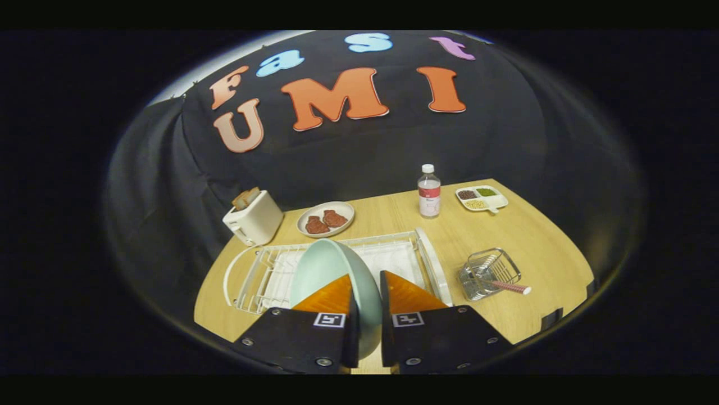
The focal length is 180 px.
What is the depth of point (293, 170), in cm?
66.2
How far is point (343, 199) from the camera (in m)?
0.731
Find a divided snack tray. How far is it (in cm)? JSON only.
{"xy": [483, 203], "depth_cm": 48.9}
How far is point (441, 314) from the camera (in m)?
0.069
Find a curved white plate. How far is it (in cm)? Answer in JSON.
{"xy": [343, 208], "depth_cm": 62.5}
